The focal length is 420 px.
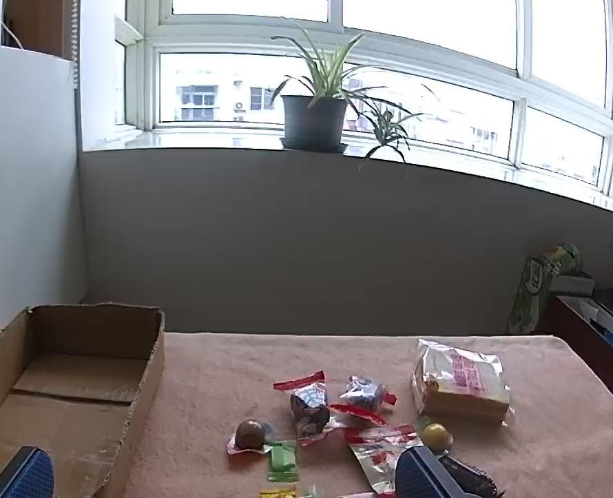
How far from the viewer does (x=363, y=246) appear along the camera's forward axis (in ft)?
3.08

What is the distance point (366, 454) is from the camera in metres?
0.32

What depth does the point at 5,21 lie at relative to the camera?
1.989 ft

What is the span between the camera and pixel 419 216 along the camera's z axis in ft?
3.09

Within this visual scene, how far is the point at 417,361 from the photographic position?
1.420 feet

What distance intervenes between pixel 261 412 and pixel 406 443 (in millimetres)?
139

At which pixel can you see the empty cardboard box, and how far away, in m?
(67, 401), 0.334 m

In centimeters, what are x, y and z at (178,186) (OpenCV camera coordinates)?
(-25.2, -13.2, 82.7)

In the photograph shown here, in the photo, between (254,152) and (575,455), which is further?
(254,152)

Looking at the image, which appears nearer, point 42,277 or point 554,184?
point 42,277

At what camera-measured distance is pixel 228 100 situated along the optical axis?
151.9cm

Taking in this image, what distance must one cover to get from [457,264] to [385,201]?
253 millimetres

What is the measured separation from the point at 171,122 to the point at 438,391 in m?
1.42

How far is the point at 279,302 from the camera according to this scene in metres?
0.94

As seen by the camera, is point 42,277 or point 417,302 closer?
point 42,277

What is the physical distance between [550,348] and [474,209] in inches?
18.39

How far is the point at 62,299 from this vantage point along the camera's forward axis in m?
0.69

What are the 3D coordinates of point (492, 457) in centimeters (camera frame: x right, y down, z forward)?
(18.6, 18.3, 34.1)
